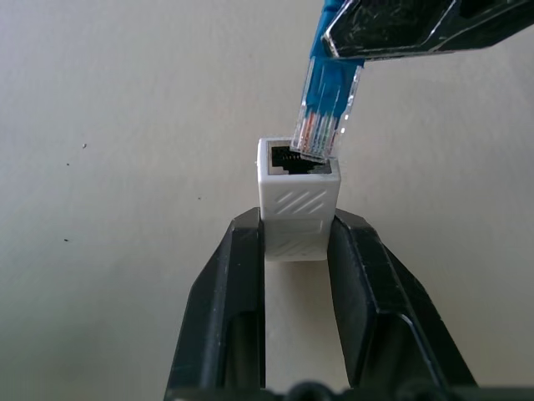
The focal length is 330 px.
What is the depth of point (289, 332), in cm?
9.5
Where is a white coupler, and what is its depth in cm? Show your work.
Pixel: (296, 205)
Edge pixels: (259, 199), (336, 199)
Size in pixels = 336 − 259 = 77 px
Real size ≈ 2.0 cm
Distance = focal length × real size ÷ size in pixels = 330 × 2.0 ÷ 77 = 8.6 cm
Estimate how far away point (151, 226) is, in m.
0.12
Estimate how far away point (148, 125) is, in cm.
13.5
